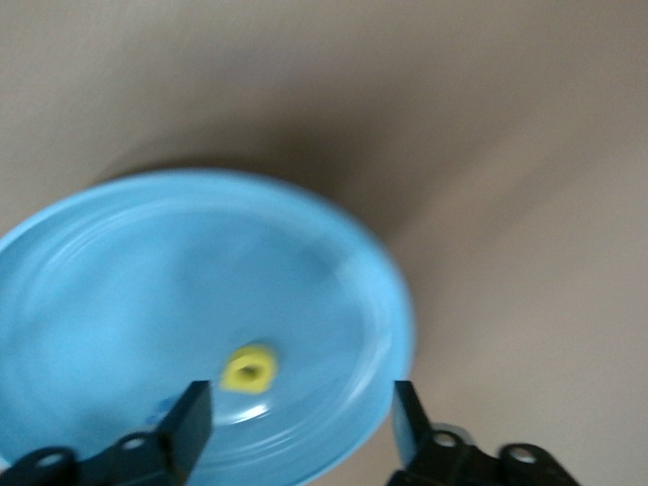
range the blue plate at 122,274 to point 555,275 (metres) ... 0.236
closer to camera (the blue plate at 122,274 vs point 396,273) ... blue plate at 122,274
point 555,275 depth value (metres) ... 0.234
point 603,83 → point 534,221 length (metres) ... 0.073
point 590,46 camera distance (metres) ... 0.179
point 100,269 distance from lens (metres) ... 0.169
